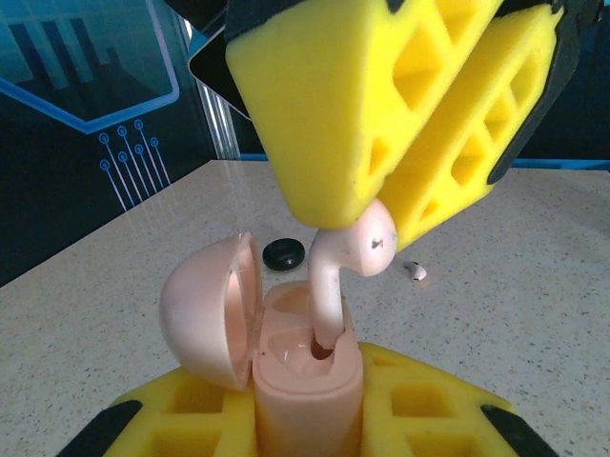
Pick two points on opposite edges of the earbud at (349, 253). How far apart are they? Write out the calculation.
Physical span ~ 2.6 cm
Opposite edges: (310, 311), (383, 204)
Apparent span = sqrt((383 - 310)**2 + (311 - 204)**2) = 130 px
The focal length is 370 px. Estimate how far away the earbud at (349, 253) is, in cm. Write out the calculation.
Distance from the camera = focal length * physical span / apparent span = 370 * 2.6 / 130 = 7.4 cm
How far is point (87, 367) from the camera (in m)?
0.338
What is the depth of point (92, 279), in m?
0.467
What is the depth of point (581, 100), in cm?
52.4
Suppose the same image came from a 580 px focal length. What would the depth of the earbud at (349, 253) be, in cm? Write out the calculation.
Distance from the camera = focal length * physical span / apparent span = 580 * 2.6 / 130 = 11.6 cm
